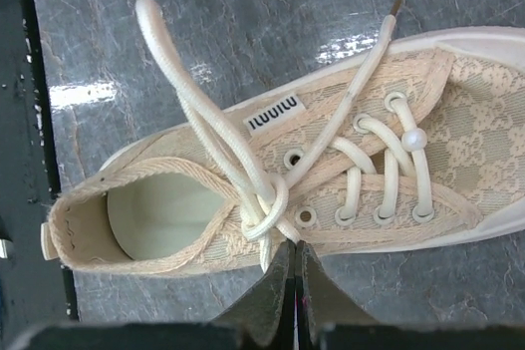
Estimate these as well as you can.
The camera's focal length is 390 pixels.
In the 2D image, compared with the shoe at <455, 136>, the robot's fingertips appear lower.
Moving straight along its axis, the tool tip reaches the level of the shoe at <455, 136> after 1.9in.
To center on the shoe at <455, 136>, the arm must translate right.
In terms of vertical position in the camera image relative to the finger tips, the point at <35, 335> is further down.
